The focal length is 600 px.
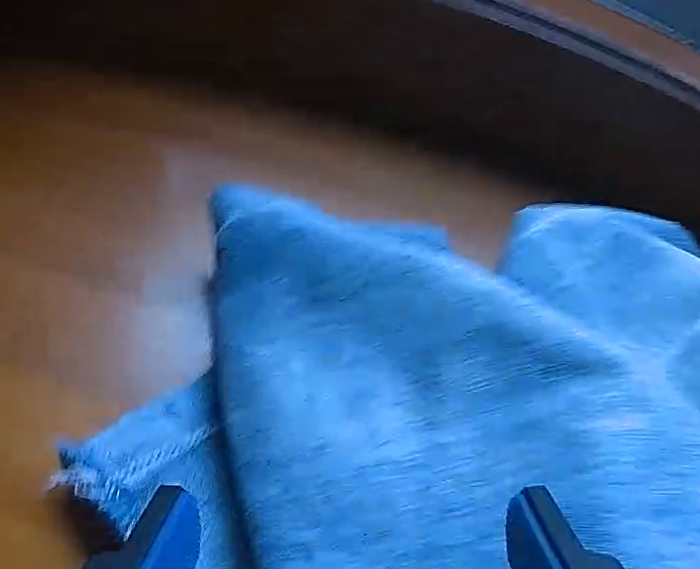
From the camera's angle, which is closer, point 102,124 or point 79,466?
point 79,466

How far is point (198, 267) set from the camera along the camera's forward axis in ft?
0.847

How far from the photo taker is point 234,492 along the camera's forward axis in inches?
7.42

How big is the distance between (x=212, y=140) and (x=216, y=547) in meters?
0.214

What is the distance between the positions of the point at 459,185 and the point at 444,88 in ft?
0.191

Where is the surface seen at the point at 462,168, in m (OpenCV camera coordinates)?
(0.064, -0.067, 0.335)

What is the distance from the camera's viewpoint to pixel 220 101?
338mm

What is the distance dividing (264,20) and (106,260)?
0.546 ft

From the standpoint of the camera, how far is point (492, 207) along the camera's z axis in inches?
12.52

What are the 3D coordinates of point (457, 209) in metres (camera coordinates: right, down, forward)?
(0.056, -0.040, 0.312)

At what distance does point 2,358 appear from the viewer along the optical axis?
212 mm

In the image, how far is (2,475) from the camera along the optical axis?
7.21 inches

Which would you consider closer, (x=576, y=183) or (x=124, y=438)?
(x=124, y=438)

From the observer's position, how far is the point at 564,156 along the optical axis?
1.102 ft

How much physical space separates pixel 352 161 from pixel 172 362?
0.154 metres

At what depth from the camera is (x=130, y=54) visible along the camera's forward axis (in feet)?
1.139

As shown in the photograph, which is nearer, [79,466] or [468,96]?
[79,466]

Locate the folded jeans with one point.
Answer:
(468, 429)
